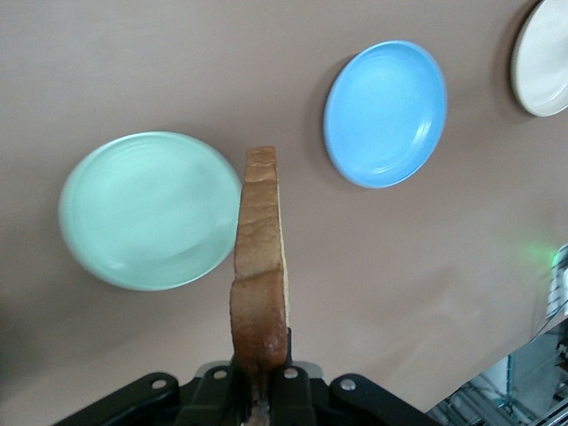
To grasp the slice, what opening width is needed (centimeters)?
2 cm
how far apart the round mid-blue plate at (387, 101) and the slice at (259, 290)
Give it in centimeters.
45 cm
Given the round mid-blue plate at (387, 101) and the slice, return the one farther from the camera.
the round mid-blue plate
